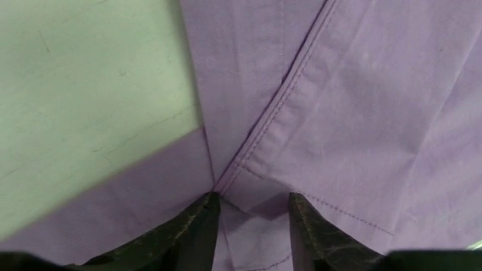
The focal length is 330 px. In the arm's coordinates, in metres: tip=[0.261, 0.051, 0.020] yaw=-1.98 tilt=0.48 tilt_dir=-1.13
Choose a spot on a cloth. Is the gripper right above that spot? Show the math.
Cloth: at (369, 84)
Spot straight below the gripper: (250, 196)
Offset right in the picture ≈ 0.054 m
Offset up in the picture ≈ 0.047 m
Picture right, in the arm's axes = (cos(yaw), sin(yaw)) = (cos(-1.98), sin(-1.98)) = (-0.398, -0.917)
Picture up, in the arm's axes = (-sin(yaw), cos(yaw)) = (0.917, -0.398)
Move = offset right * picture right + offset up * picture up = 0.054 * (-0.398, -0.917) + 0.047 * (0.917, -0.398) = (0.022, -0.068) m
New position = tip + move = (0.261, 0.051) + (0.022, -0.068) = (0.283, -0.017) m
Length of the move = sqrt(0.022^2 + (-0.068)^2) = 0.071 m
Lined up (within 0.02 m)? 0.071 >= 0.02, so no
